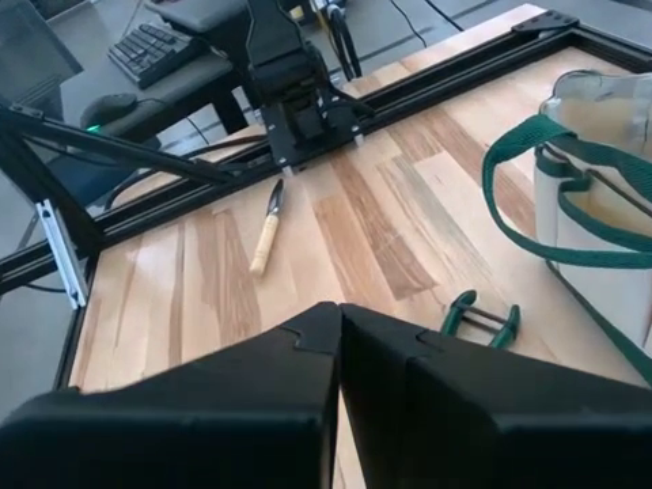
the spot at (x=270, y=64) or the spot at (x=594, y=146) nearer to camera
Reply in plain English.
The spot at (x=594, y=146), by the look of it.

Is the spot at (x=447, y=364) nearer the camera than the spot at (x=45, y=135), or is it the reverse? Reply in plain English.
Should be the spot at (x=447, y=364).

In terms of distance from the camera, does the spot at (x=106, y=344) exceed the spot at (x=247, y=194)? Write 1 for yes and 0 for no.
0

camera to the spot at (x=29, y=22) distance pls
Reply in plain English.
Estimated at 67.7 inches.

